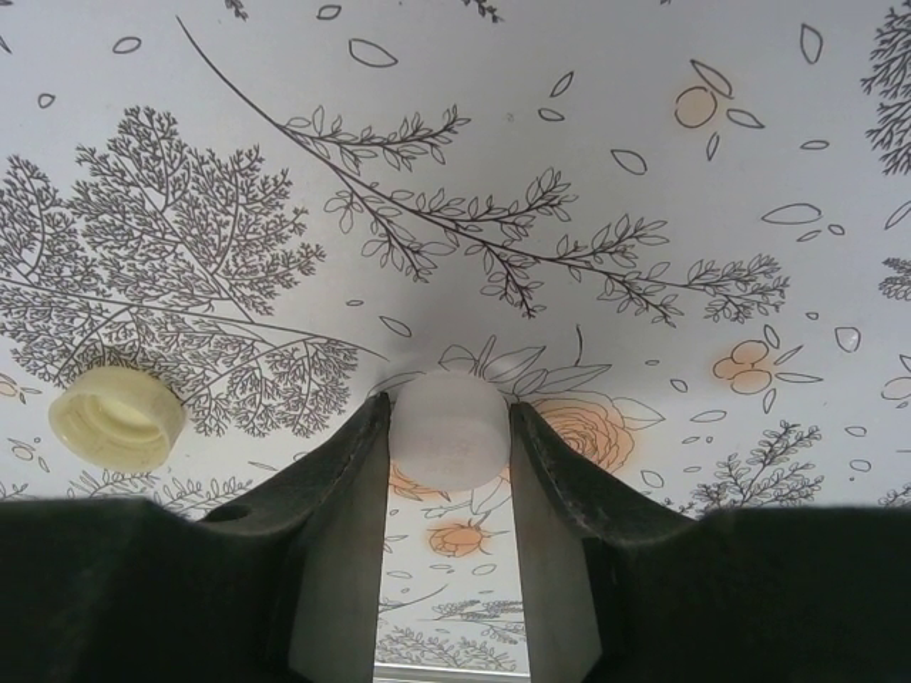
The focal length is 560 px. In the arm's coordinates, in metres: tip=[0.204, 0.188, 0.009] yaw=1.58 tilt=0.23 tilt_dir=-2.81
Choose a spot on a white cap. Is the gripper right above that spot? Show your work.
White cap: at (450, 427)
Spot straight below the gripper: (451, 411)
Error right in the image: about 0.001 m
Error up in the image: about 0.005 m (measured in the arm's xy plane; from this camera angle, the point appears below the landing spot)
Image right, in the arm's axes = (cos(yaw), sin(yaw)) = (cos(1.58), sin(1.58)) = (-0.009, 1.000)
Image up, in the arm's axes = (-sin(yaw), cos(yaw)) = (-1.000, -0.009)
Move = error right * image right + error up * image up = 0.001 * (-0.009, 1.000) + 0.005 * (-1.000, -0.009) = (-0.005, 0.001) m
Goal = tip + move = (0.204, 0.188) + (-0.005, 0.001) = (0.199, 0.189) m
Distance to move = sqrt((-0.005)^2 + 0.001^2) = 0.005 m
Lined up (within 0.02 m)? 0.005 < 0.02, so yes
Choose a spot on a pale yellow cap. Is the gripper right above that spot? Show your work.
Pale yellow cap: at (118, 419)
Spot straight below the gripper: (451, 411)
Error right in the image: about -0.093 m
Error up in the image: about -0.007 m
Image right, in the arm's axes = (cos(yaw), sin(yaw)) = (cos(1.58), sin(1.58)) = (-0.009, 1.000)
Image up, in the arm's axes = (-sin(yaw), cos(yaw)) = (-1.000, -0.009)
Move = error right * image right + error up * image up = -0.093 * (-0.009, 1.000) + (-0.007) * (-1.000, -0.009) = (0.008, -0.093) m
Goal = tip + move = (0.204, 0.188) + (0.008, -0.093) = (0.212, 0.095) m
Distance to move = sqrt(0.008^2 + (-0.093)^2) = 0.093 m
Lined up (within 0.02 m)? 0.093 >= 0.02, so no
